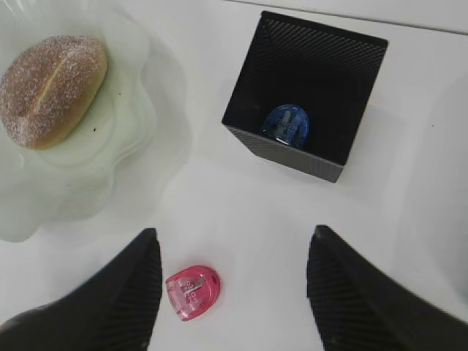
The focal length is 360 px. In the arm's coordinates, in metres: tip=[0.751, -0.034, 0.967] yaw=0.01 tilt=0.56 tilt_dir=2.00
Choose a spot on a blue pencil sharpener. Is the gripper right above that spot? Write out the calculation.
Blue pencil sharpener: pixel (287, 124)
Where the gripper would land: (280, 209)
Gap right in the picture ≈ 0.008 m
Gap up in the picture ≈ 0.067 m
Picture right, in the arm's axes = (cos(yaw), sin(yaw)) = (cos(0.01), sin(0.01)) = (1.000, 0.010)
Picture up, in the arm's axes = (-sin(yaw), cos(yaw)) = (-0.010, 1.000)
Move = gap right * picture right + gap up * picture up = 0.008 * (1.000, 0.010) + 0.067 * (-0.010, 1.000) = (0.007, 0.067) m
Goal = tip + move = (0.751, -0.034) + (0.007, 0.067) = (0.758, 0.033) m
Length of the move = sqrt(0.007^2 + 0.067^2) = 0.067 m
Lined up (within 0.02 m)? 0.067 >= 0.02, so no
